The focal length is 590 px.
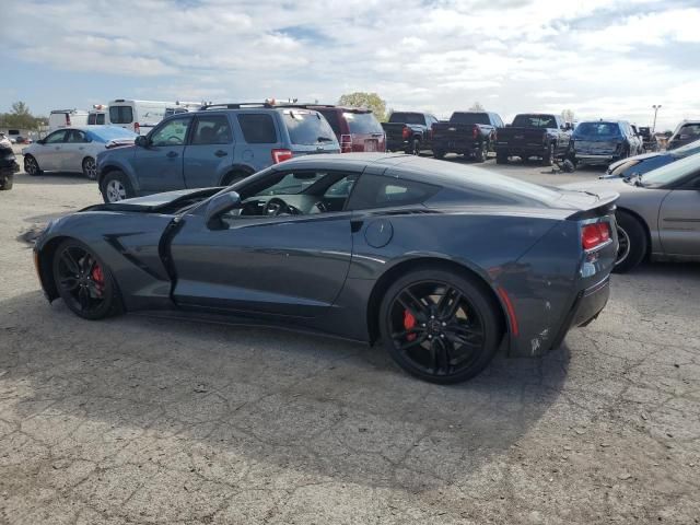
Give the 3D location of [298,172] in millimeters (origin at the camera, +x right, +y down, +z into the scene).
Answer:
(-369, -640, 4211)

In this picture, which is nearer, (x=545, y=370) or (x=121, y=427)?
(x=121, y=427)

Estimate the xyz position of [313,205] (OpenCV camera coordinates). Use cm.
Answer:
(-26, -41, 424)

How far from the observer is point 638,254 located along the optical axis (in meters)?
6.19

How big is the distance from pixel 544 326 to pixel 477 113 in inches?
949

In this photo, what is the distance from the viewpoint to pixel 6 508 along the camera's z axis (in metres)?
2.59

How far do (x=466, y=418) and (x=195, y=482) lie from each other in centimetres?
147

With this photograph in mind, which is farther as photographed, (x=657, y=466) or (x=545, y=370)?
(x=545, y=370)

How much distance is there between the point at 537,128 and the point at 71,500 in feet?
71.0

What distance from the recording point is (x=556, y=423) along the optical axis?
10.6 ft

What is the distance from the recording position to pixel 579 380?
3744 millimetres

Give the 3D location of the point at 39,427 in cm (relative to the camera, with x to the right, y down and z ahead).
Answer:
(-168, 89, 321)

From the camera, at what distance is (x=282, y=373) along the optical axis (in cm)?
386

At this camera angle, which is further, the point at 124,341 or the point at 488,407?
the point at 124,341

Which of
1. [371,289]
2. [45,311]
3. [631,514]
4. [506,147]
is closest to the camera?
[631,514]

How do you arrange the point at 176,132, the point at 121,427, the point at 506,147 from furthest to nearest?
1. the point at 506,147
2. the point at 176,132
3. the point at 121,427

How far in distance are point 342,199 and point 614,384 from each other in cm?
208

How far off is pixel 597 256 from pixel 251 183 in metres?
2.39

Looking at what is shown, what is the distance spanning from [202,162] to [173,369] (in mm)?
5665

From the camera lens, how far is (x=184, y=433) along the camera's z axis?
313 cm

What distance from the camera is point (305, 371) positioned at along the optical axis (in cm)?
389

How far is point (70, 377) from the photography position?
3799 millimetres

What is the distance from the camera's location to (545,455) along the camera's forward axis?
2912mm
